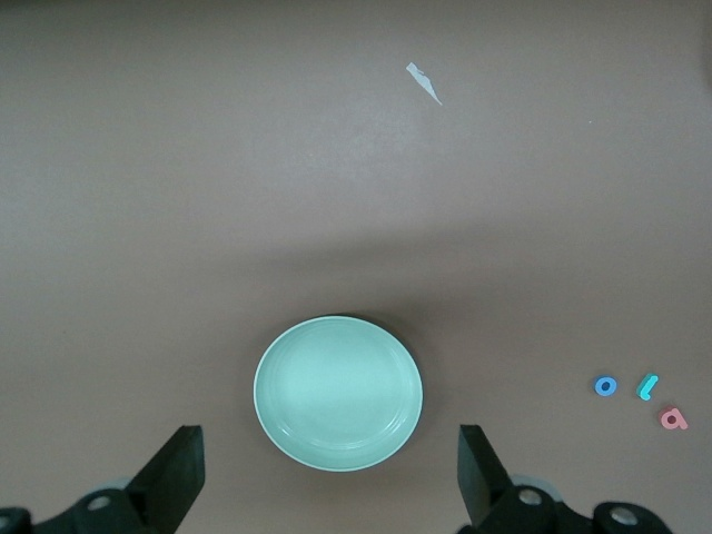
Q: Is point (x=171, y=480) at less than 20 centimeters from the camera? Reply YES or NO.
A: YES
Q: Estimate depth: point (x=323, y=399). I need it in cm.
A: The camera is 53.1 centimeters from point (x=323, y=399).
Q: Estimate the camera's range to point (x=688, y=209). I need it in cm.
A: Point (x=688, y=209) sits about 47.5 centimeters away.
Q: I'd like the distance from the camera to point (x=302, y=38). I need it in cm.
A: I'd estimate 45.3 centimeters.
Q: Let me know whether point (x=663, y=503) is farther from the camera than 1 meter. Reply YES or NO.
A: NO
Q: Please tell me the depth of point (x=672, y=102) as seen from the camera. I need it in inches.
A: I'd say 17.9 inches.
